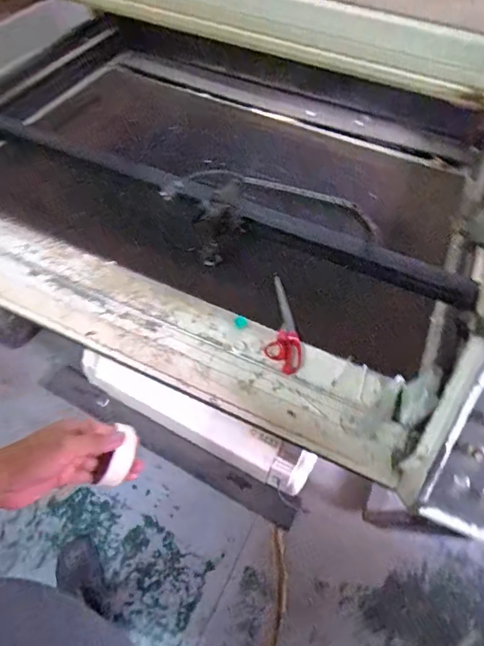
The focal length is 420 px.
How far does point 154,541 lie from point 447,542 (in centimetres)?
103.0

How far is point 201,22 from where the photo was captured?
939mm

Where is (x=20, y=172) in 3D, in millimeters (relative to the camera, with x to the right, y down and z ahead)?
(-548, -373, 1032)

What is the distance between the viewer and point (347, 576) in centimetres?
137.9

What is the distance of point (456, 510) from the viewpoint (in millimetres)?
576

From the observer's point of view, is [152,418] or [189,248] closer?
[189,248]

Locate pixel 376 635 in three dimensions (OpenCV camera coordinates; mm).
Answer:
(441, 1028, 1372)

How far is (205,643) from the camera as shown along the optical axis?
1.287 m

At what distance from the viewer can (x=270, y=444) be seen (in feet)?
4.360

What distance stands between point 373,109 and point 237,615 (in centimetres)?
162.0

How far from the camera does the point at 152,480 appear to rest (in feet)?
5.032

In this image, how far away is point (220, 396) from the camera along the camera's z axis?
77.5 cm

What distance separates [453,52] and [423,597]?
165.1 cm

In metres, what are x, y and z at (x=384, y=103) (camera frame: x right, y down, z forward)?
(0.413, -0.636, 1.212)

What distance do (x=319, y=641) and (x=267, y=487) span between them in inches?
19.51

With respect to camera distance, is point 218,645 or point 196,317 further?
point 218,645

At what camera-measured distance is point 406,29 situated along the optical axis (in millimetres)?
990

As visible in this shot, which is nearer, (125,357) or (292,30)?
(125,357)

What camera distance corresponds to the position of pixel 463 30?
1.016m

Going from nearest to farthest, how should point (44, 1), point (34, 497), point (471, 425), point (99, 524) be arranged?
1. point (34, 497)
2. point (471, 425)
3. point (44, 1)
4. point (99, 524)

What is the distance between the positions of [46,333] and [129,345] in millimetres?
1082

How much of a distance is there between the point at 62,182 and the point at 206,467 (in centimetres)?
106.0

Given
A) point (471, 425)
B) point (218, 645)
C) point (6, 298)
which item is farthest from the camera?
point (218, 645)
